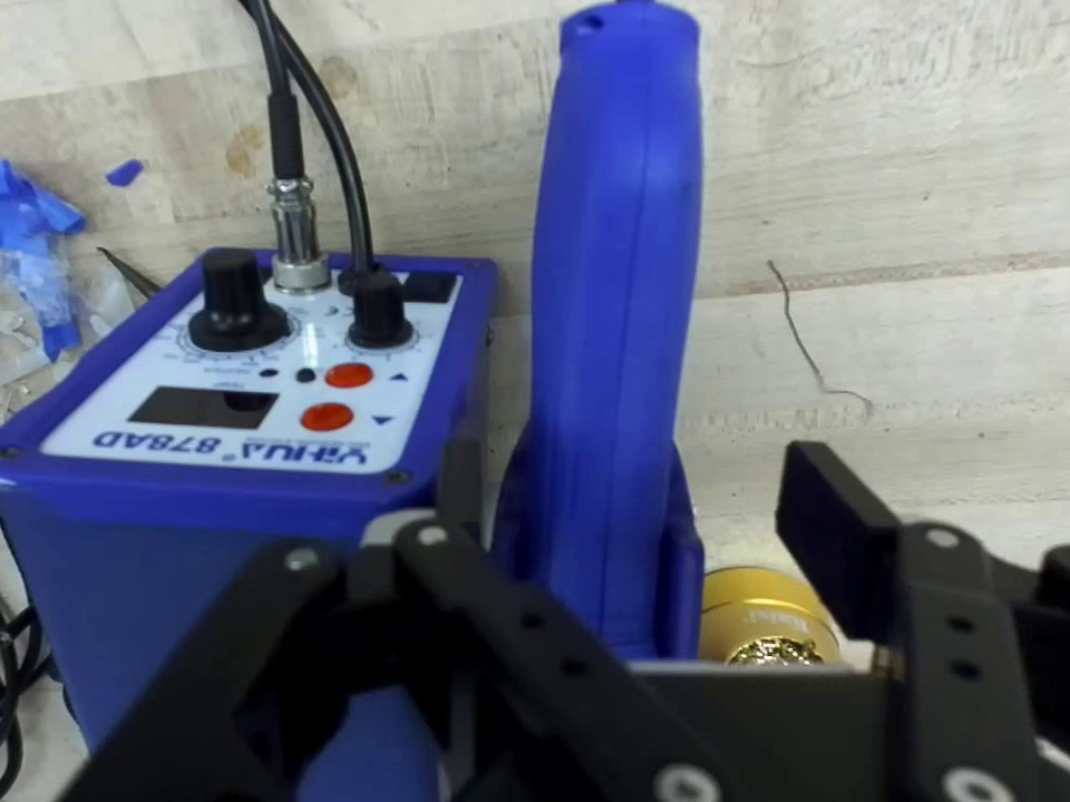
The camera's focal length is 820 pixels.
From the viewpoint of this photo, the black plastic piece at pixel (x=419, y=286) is 9.9 in away.
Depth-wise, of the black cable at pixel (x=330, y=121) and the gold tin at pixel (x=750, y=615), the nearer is the black cable.
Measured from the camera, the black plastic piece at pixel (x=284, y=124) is 9.1 in away.
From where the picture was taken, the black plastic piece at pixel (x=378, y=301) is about 8.4 in away.
